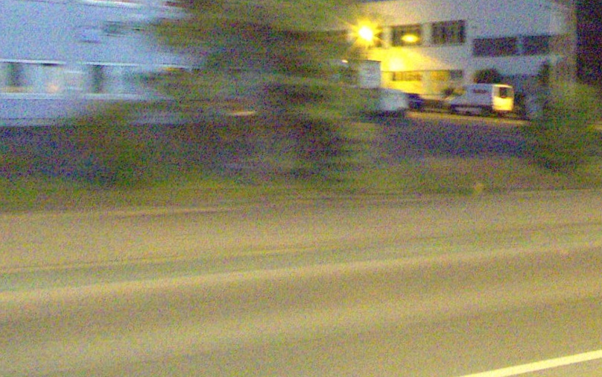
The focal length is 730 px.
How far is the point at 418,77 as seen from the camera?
75150mm

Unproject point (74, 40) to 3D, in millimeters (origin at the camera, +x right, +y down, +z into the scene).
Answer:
(-7509, -4890, 26962)

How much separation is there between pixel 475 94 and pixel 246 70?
44.6m

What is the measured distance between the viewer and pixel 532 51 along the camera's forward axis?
2168 inches

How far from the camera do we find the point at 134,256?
7.48 meters

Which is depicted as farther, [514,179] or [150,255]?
[514,179]

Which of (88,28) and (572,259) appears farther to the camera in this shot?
(88,28)

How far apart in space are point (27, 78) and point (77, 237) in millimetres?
19825

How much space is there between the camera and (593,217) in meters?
9.65

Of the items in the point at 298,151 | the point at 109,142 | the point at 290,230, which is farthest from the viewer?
the point at 298,151

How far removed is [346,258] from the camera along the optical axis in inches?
307

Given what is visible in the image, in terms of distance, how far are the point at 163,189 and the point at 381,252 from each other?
3463 mm

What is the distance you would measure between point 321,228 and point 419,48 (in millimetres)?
59041

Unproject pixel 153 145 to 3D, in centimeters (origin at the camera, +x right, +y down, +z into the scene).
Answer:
(-182, -54, 995)

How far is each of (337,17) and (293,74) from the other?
1344 millimetres

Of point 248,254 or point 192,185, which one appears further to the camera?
point 192,185

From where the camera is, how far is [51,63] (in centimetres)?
2677

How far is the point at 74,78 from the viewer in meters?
27.0

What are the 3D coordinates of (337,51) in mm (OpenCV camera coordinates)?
(521, -1830, 10241)

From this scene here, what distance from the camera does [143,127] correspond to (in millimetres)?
9979

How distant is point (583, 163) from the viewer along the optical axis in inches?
495

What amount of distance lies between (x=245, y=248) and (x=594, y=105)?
7.72 metres

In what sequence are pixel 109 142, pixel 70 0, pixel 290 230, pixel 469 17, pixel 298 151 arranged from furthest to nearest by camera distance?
pixel 469 17 → pixel 70 0 → pixel 298 151 → pixel 109 142 → pixel 290 230
